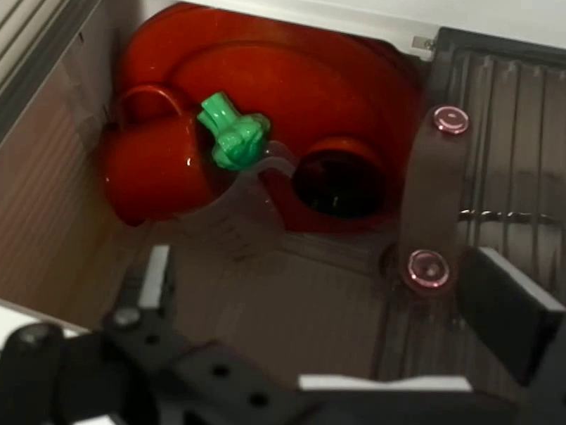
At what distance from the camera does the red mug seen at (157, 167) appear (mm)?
390 mm

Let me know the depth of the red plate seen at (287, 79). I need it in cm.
37.6 cm

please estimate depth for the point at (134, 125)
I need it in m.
0.399 m

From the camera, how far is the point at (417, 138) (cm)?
23.6 cm

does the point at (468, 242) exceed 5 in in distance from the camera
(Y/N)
Y

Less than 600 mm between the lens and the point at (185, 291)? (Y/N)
Y

